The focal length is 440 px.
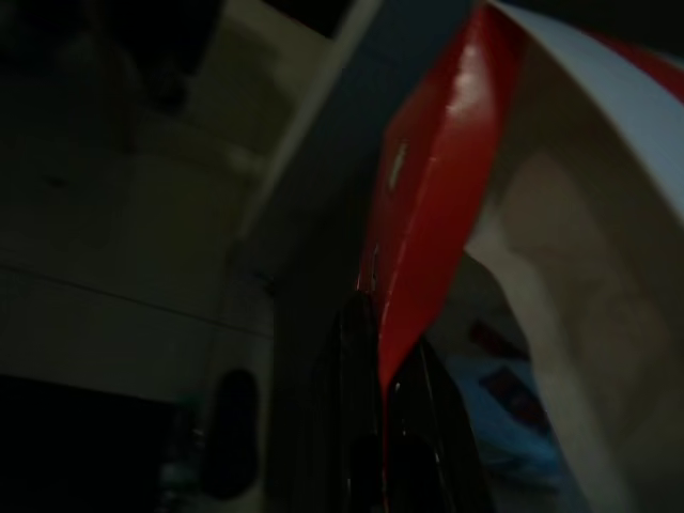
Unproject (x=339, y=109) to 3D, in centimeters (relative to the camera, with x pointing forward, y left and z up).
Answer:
(66.4, 0.9, 22.0)

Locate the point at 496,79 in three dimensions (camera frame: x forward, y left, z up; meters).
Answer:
(0.064, -0.022, 0.026)

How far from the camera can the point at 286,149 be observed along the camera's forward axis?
2.407ft

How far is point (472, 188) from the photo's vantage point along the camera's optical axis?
65 millimetres

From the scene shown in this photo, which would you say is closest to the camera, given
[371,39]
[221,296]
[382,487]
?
[382,487]

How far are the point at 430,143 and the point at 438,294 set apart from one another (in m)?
0.023

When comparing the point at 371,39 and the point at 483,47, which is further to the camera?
the point at 371,39

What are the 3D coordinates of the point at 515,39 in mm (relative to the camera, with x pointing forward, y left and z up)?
(64, -25, 32)

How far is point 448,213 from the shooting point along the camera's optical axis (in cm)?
6.5

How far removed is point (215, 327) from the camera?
834 millimetres

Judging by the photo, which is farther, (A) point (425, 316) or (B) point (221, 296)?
(B) point (221, 296)

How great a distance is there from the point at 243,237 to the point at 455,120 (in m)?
0.830

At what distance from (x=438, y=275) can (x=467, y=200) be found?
0.012m

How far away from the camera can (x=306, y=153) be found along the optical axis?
2.368 feet

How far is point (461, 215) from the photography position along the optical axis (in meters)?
0.066

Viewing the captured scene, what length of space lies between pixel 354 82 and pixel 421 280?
616 mm

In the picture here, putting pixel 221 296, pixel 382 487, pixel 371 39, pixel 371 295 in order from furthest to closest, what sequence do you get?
pixel 221 296 > pixel 371 39 > pixel 371 295 > pixel 382 487

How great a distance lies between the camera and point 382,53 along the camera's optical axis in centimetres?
59.0

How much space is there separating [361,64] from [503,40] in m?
0.590

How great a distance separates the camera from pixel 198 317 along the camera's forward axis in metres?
0.827

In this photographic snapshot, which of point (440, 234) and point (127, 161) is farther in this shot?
point (127, 161)

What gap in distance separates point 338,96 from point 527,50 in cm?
61.8

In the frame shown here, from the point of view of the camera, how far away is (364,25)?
561 mm
